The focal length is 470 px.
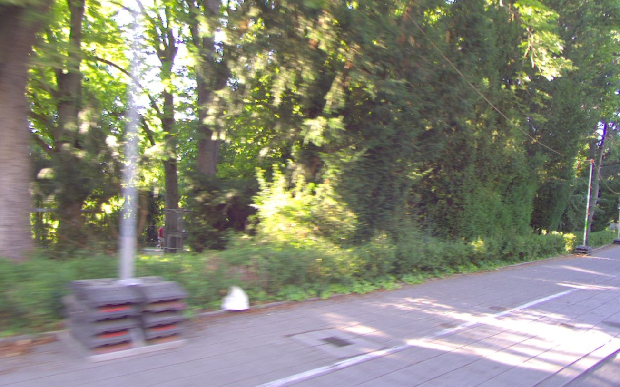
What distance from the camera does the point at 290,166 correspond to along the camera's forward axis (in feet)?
30.8

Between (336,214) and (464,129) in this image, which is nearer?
(336,214)

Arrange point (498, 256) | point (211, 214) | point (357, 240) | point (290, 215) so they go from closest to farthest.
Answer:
point (290, 215) < point (357, 240) < point (211, 214) < point (498, 256)

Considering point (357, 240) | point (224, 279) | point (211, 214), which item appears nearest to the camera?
point (224, 279)

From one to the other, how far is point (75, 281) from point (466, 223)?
33.5 ft

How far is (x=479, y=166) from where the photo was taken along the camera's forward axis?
1260 cm

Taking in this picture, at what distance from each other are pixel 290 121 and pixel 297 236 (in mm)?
2186

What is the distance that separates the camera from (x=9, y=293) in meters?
4.28

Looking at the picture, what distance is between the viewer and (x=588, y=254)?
17.4m

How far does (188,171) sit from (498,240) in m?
8.03

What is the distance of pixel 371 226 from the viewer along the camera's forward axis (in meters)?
9.41

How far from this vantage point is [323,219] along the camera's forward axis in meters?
8.46

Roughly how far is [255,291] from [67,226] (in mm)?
6004

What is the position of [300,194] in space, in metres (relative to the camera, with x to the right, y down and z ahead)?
(-0.21, 0.03, 9.94)

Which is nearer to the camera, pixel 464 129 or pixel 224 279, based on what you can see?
pixel 224 279

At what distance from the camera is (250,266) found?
701cm

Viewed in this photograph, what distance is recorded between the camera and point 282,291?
6.83 metres

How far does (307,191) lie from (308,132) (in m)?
1.91

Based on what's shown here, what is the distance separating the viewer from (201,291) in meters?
6.07

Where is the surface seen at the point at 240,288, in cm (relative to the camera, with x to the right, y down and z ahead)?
(-92, 121, 614)

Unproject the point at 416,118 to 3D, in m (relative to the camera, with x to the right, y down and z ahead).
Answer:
(1.99, -1.34, 9.19)

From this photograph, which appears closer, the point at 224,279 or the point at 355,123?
the point at 224,279

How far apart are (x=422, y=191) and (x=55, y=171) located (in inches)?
353
